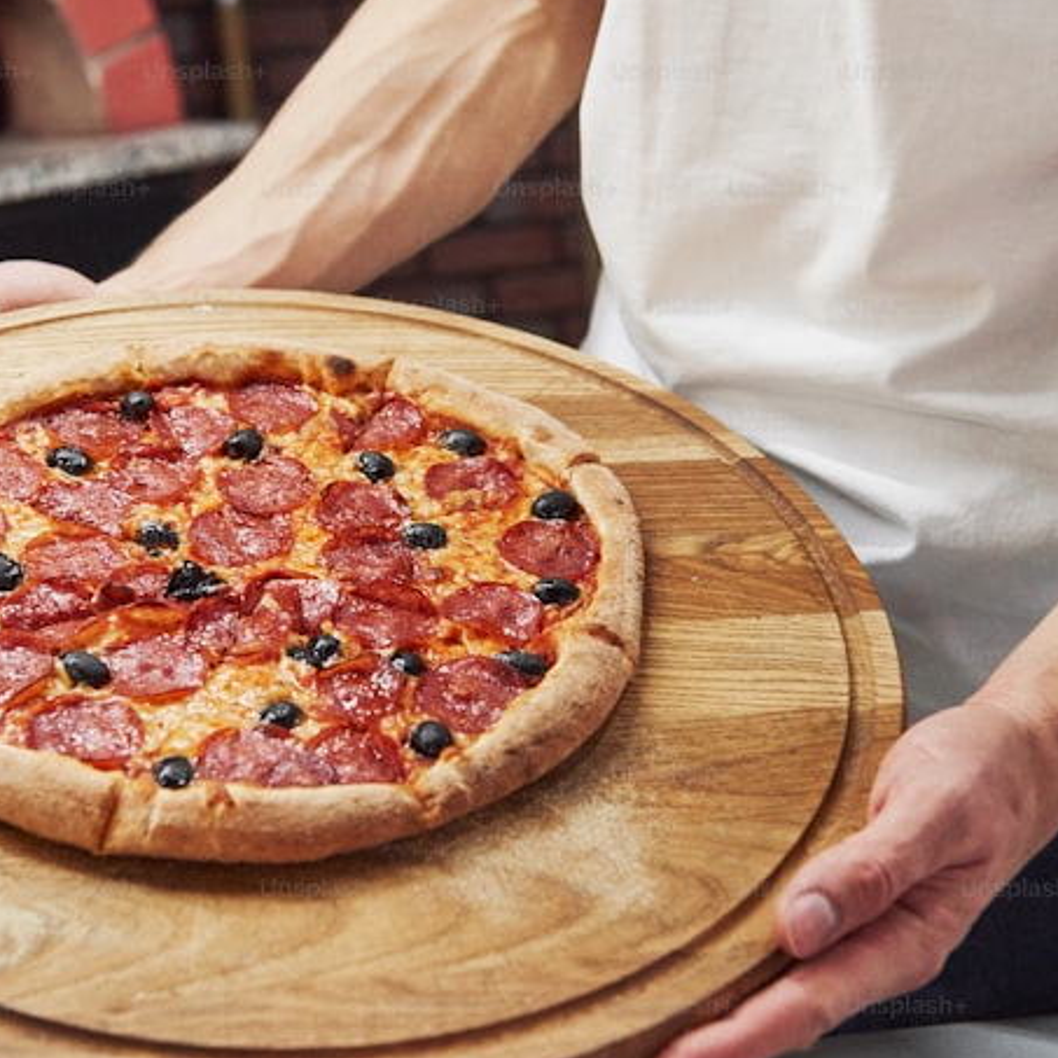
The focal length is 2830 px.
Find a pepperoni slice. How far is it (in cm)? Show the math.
Location: (262, 760)
Endpoints: (197, 753), (337, 771)
Apparent size = √((337 − 197)² + (771 − 753)²) = 141 px
Physical size ≈ 5.2 cm
Depth = focal length × physical size ÷ apparent size = 2830 × 5.2 ÷ 141 = 104.4 cm
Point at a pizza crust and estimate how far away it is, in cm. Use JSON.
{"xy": [225, 802], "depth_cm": 98.1}
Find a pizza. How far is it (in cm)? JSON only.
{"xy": [239, 599], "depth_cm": 113.5}
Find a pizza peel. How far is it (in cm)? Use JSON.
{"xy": [241, 947], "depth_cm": 94.1}
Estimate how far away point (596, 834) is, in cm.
99.5
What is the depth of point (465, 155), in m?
1.298
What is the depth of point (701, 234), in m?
1.198
